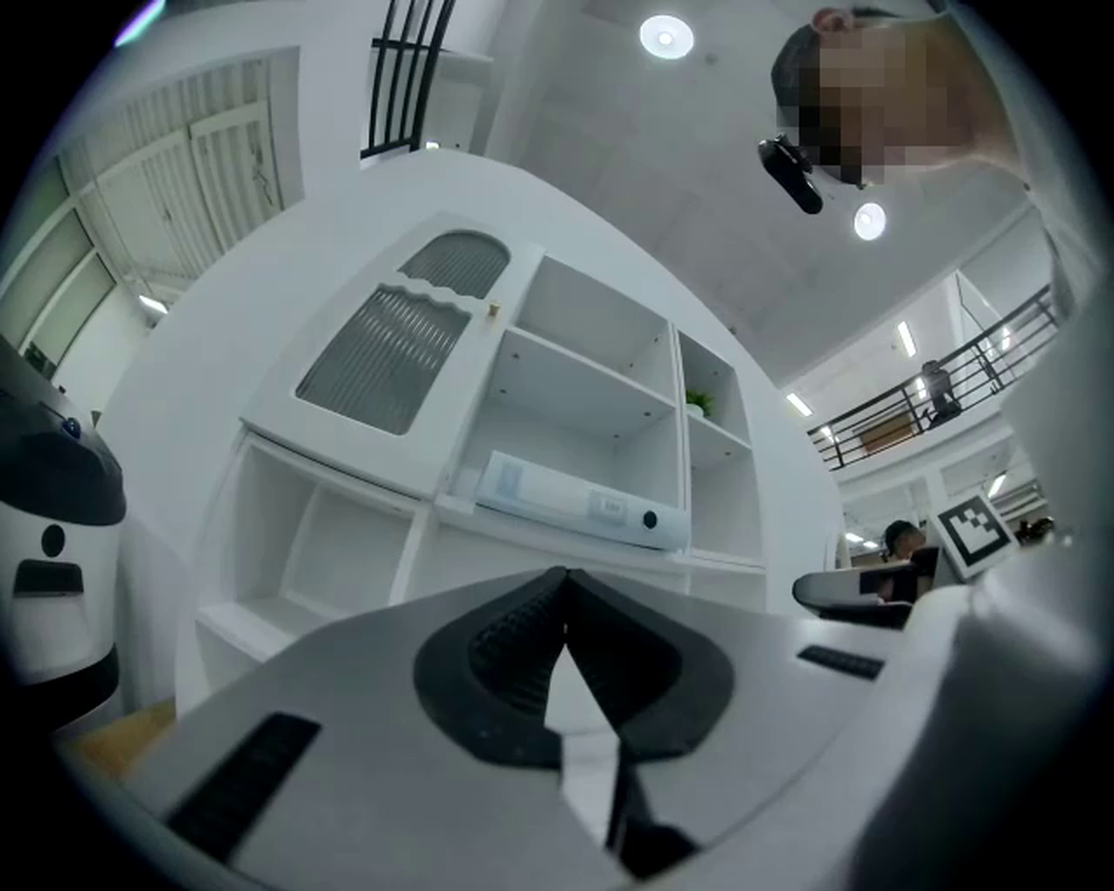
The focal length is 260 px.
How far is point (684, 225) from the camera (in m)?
3.249
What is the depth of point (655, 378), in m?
0.662
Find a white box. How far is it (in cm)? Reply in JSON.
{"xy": [575, 505], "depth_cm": 32.0}
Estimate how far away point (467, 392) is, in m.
0.354
